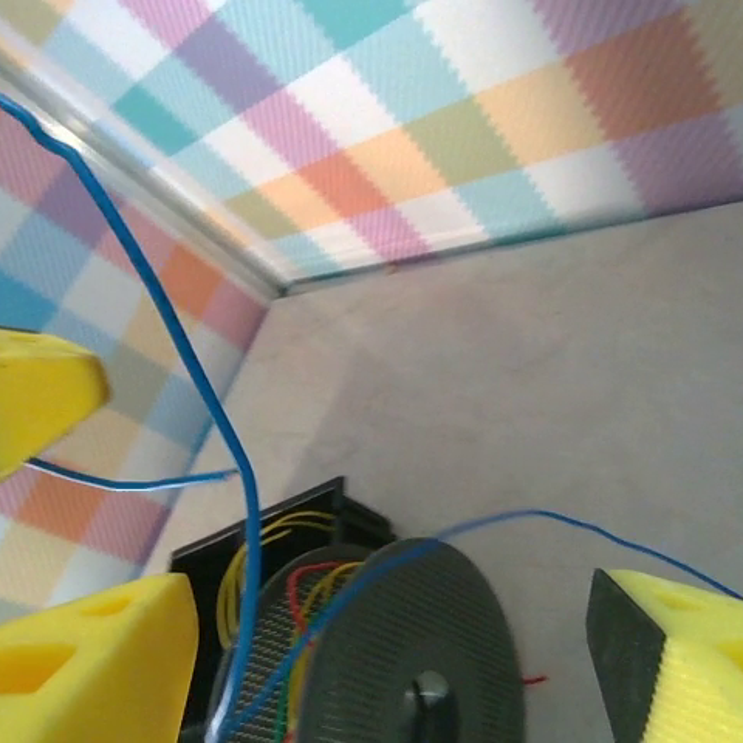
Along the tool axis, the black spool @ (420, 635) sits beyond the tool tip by 16.8 centimetres.
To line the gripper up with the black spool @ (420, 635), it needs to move 1.9 centimetres to the right.
